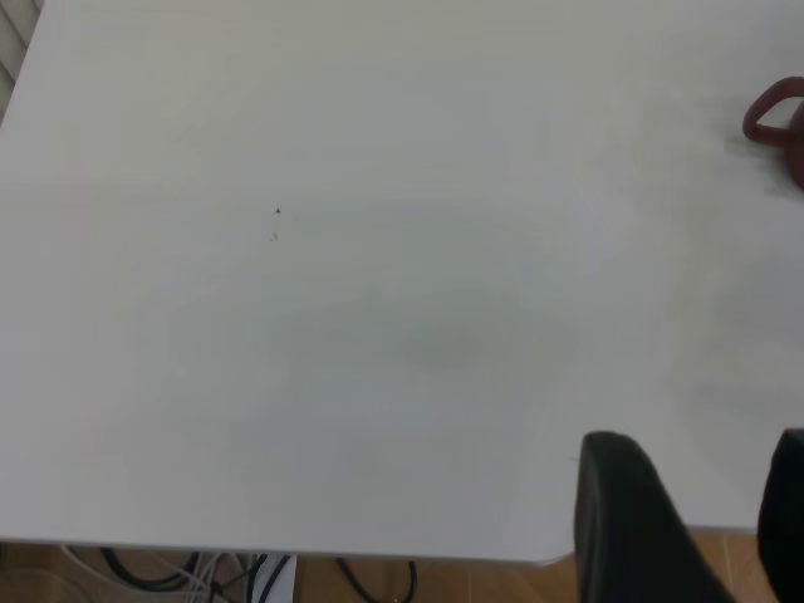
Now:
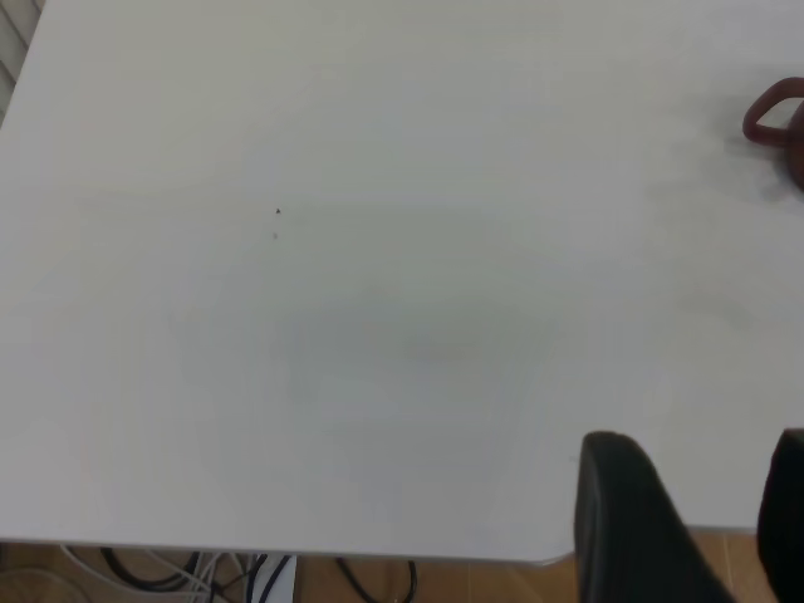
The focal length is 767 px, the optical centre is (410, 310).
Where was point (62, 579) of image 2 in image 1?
[62, 579]
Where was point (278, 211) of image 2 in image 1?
[277, 211]
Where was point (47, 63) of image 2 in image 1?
[46, 62]
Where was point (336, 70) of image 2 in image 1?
[335, 70]
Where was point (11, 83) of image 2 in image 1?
[11, 82]
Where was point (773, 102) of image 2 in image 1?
[773, 101]
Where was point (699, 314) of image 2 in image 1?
[699, 314]
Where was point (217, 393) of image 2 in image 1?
[216, 393]
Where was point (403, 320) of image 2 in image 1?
[403, 320]
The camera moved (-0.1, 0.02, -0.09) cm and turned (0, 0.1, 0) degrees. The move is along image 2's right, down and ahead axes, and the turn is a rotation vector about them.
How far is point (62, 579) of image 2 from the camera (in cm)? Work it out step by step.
In image 1: (62, 579)
Lens distortion: small
With the camera's turn undone = (62, 579) rotated by (0, -0.1, 0) degrees = (60, 579)
Shift in x = 60 - 62 = -2 px, too small to triangulate
Estimated depth: about 113.2 cm
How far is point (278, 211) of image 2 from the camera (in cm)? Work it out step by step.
In image 1: (277, 211)
Lens distortion: small
With the camera's turn undone = (277, 211) rotated by (0, -0.1, 0) degrees = (276, 211)
Shift in x = 276 - 278 = -2 px, too small to triangulate
Estimated depth: about 53.5 cm
